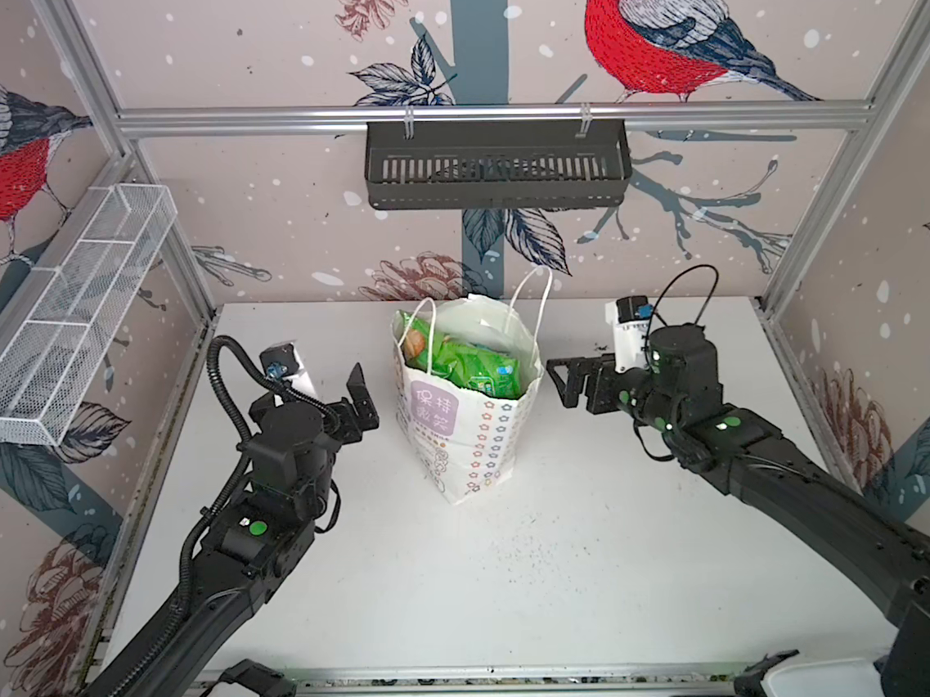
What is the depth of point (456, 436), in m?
0.83
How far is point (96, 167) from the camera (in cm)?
93.1
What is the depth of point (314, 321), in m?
1.22
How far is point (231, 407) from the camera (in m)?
0.52
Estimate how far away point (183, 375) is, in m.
1.19
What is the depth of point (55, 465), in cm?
83.0
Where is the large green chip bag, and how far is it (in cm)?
(424, 348), 84.5 cm
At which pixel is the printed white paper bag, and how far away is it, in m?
(465, 393), 0.778 m
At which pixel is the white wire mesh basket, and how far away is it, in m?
(33, 390), 0.709 m
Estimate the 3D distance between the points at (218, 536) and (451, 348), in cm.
41.0
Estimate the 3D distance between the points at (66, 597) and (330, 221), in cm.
73.0
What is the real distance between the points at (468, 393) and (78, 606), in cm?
65.8
